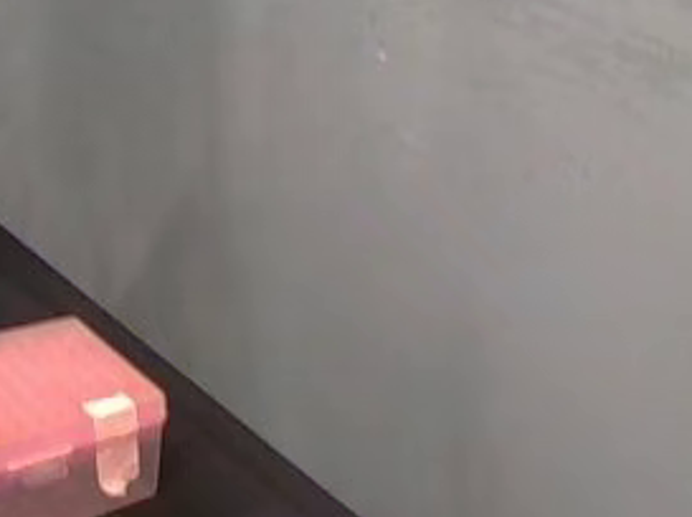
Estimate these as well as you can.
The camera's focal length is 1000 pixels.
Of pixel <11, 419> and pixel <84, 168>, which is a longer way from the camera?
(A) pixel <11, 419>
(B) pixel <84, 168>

B

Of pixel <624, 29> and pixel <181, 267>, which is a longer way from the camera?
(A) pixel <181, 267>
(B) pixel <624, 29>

A

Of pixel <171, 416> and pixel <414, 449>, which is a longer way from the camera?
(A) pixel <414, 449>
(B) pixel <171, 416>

A

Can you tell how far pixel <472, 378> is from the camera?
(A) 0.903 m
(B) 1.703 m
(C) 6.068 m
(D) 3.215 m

A

